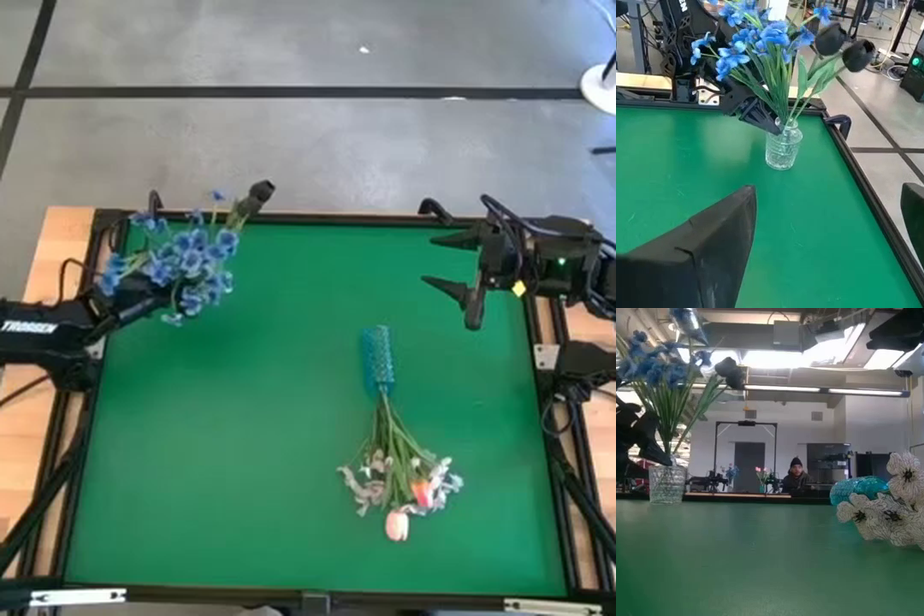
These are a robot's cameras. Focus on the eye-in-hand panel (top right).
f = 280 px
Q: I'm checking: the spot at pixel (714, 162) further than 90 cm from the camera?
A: No.
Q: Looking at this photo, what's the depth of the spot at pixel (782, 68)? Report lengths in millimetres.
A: Approximately 481 mm.
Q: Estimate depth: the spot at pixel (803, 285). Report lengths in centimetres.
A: Approximately 39.7 cm.
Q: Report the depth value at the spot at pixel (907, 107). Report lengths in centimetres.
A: Approximately 287.1 cm.
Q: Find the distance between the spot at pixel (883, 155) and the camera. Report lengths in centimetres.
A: Approximately 208.8 cm.
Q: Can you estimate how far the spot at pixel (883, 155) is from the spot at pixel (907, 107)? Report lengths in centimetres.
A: Approximately 112.0 cm.
